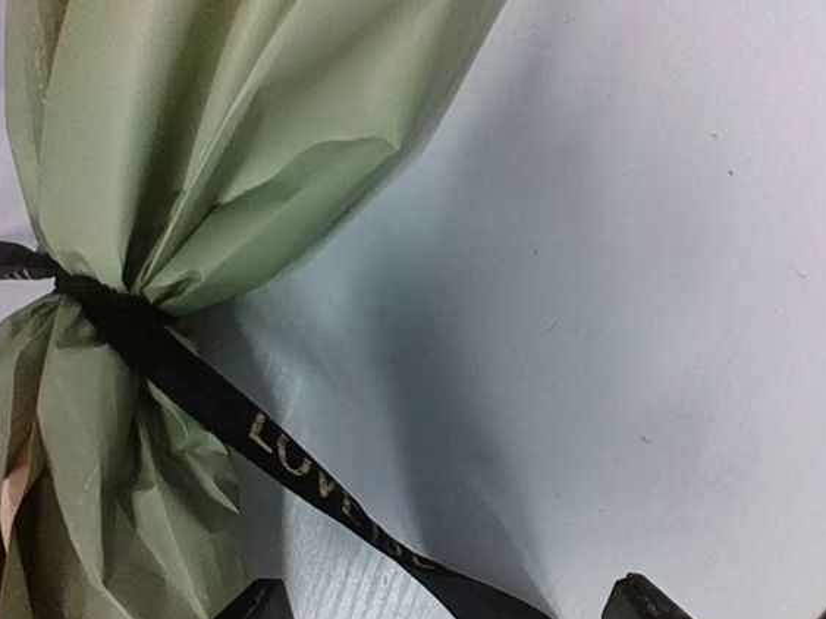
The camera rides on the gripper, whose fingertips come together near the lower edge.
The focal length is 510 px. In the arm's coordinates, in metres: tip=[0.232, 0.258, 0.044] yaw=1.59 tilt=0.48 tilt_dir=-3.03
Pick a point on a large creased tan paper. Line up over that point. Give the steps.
Large creased tan paper: at (195, 138)
Where the gripper would land: (462, 527)
Gap right in the picture ~ -0.056 m
Gap up in the picture ~ 0.097 m
Picture right, in the arm's axes = (cos(yaw), sin(yaw)) = (cos(1.59), sin(1.59)) = (-0.019, 1.000)
Picture up, in the arm's axes = (-sin(yaw), cos(yaw)) = (-1.000, -0.019)
Move = gap right * picture right + gap up * picture up = -0.056 * (-0.019, 1.000) + 0.097 * (-1.000, -0.019) = (-0.096, -0.058) m
Target = tip + move = (0.232, 0.258) + (-0.096, -0.058) = (0.136, 0.200) m
Length of the move = sqrt((-0.096)**2 + (-0.058)**2) = 0.112 m
Lined up before moving (within 0.02 m)? 0.112 >= 0.02, so no
